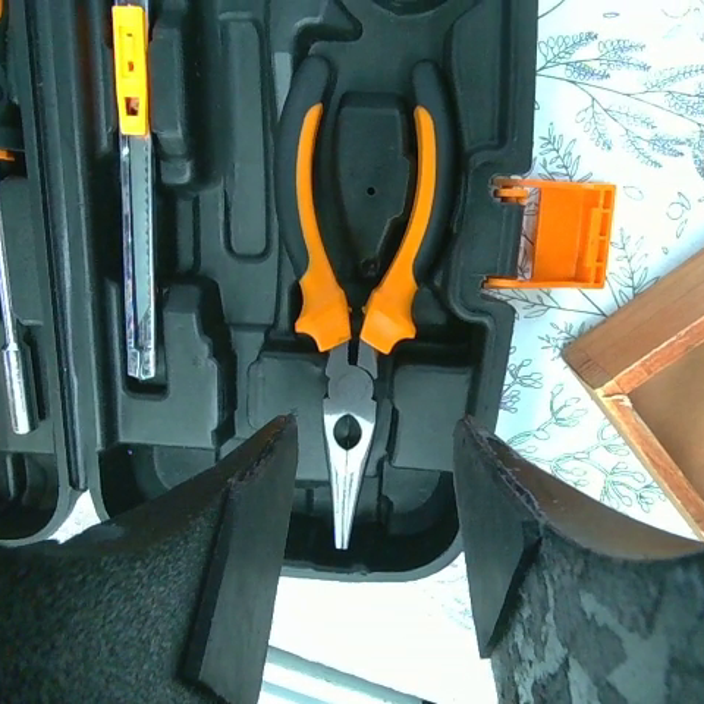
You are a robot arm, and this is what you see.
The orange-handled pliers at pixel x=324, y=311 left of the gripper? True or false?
True.
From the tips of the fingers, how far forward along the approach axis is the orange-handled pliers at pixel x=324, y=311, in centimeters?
Around 4.9 cm.
